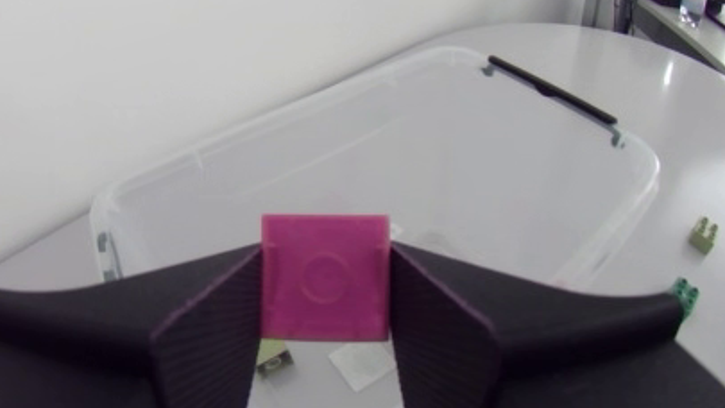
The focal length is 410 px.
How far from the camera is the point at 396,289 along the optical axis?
9.2 centimetres

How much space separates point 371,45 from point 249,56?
0.231 meters

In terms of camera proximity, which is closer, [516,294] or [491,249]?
[516,294]

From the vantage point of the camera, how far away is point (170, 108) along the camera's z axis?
1.481 feet

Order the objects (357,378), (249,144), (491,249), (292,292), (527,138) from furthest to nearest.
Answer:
(491,249) → (357,378) → (527,138) → (249,144) → (292,292)

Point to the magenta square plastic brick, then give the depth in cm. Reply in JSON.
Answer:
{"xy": [326, 263], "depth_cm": 9.5}

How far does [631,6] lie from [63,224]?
1.578 metres

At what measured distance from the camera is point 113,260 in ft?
0.582

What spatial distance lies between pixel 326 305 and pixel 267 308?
0.014 m

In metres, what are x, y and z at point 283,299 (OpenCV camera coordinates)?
(-0.018, 0.023, 0.094)

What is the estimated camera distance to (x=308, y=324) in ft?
0.308

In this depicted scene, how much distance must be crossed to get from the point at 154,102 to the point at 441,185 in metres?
0.344

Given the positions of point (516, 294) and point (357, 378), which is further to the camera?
point (357, 378)

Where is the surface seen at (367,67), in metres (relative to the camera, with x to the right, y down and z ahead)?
(0.011, -0.232, 0.664)

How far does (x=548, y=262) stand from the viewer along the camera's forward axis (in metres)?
0.309

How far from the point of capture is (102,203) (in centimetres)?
19.0

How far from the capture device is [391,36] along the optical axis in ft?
2.173

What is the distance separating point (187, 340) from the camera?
51 mm
